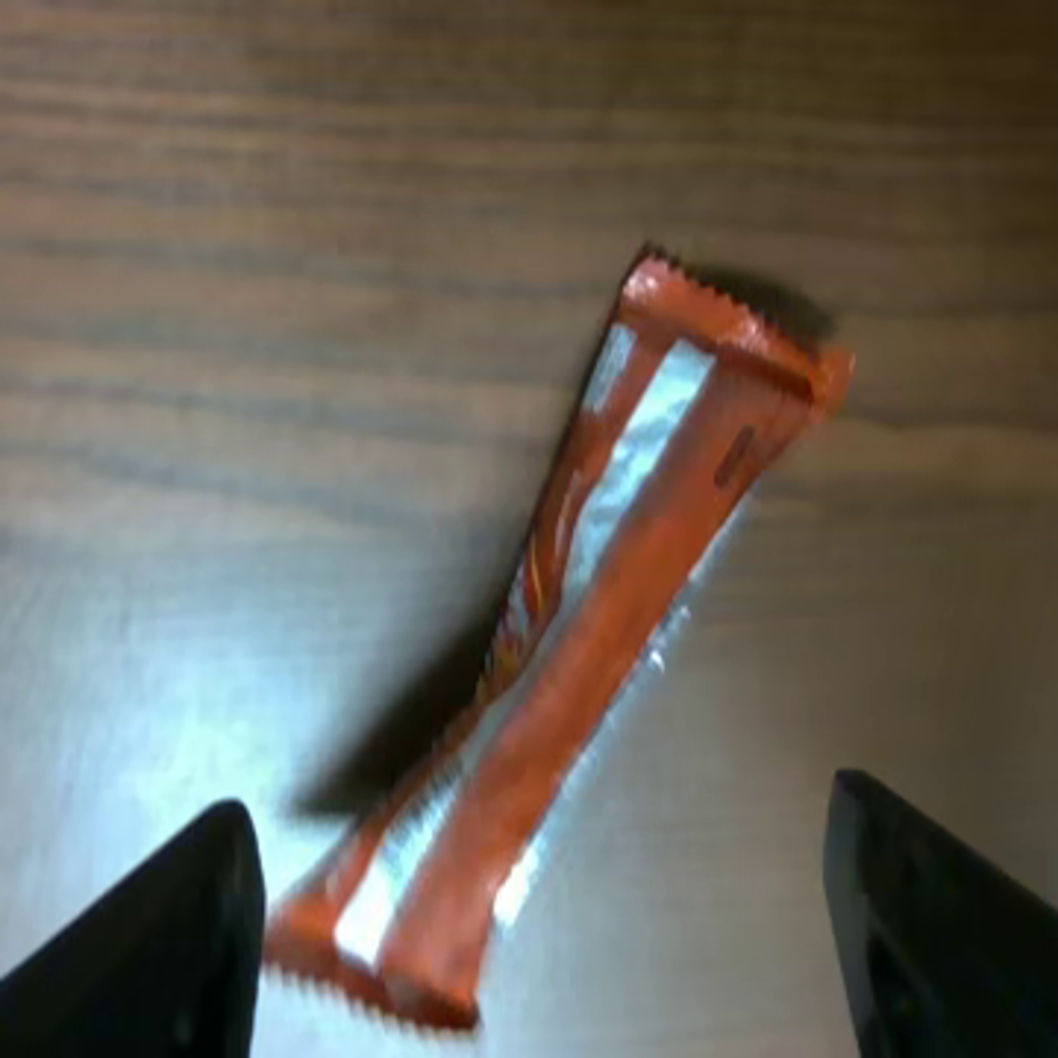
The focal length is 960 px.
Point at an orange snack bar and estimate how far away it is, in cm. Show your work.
Position in the image: (712, 383)
Edges: (365, 1001), (762, 284)
Apparent size = √((762 - 365)² + (1001 - 284)²) = 820 px
Real size ≈ 18.1 cm
Distance from the camera = focal length × real size / apparent size = 960 × 18.1 / 820 = 21.2 cm
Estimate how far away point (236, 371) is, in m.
0.200
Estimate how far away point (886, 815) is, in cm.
8.4
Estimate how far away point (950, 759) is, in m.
0.256
